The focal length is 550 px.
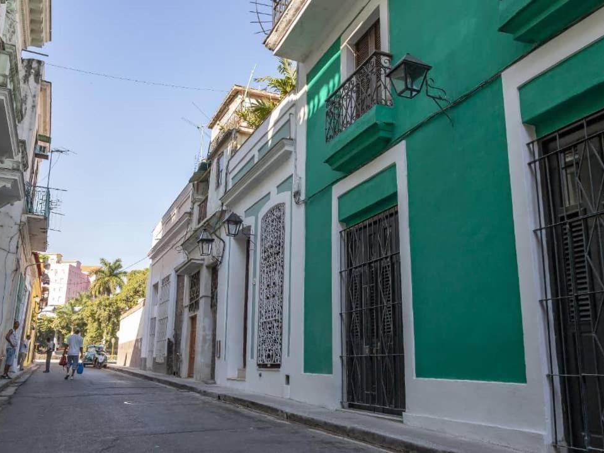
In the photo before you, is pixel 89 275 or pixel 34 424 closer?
pixel 34 424

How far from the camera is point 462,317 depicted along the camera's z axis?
225 inches

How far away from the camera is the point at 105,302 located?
54.7m

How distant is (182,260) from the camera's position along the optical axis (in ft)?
63.3

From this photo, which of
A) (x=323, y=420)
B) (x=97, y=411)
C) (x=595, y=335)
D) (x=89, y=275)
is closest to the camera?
(x=595, y=335)

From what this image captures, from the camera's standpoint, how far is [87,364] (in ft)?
106

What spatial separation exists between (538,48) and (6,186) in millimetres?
10816

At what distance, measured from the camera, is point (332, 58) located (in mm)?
9460

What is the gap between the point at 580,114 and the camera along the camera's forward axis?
4746 millimetres

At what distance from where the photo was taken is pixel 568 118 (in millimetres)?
4848

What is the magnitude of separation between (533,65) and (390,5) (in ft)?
10.8

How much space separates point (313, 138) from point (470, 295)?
5.07 m

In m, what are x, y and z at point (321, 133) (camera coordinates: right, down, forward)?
(0.34, -1.61, 9.54)

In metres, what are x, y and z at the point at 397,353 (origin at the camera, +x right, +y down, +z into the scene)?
(1.20, 1.59, 6.92)

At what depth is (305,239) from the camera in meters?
9.75

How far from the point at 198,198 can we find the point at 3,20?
865cm

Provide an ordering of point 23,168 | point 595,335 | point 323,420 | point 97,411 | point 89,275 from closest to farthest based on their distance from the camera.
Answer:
point 595,335, point 323,420, point 97,411, point 23,168, point 89,275

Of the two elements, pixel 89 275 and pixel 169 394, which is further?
pixel 89 275

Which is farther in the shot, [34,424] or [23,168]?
[23,168]

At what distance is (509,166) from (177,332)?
15.6m

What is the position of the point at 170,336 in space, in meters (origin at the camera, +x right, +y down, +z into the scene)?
(-4.66, 3.90, 19.54)

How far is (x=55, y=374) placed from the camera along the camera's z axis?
19.9m

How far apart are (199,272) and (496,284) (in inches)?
495
